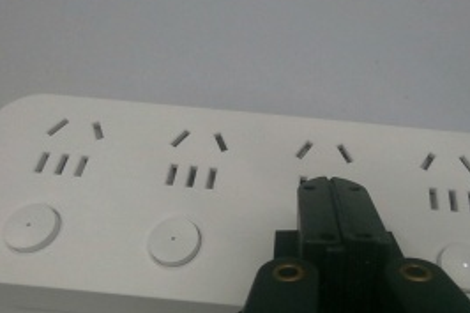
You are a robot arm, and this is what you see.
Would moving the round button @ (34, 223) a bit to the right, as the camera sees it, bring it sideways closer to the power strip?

Yes

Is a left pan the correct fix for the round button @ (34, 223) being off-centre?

Yes

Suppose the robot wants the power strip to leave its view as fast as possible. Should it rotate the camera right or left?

Right

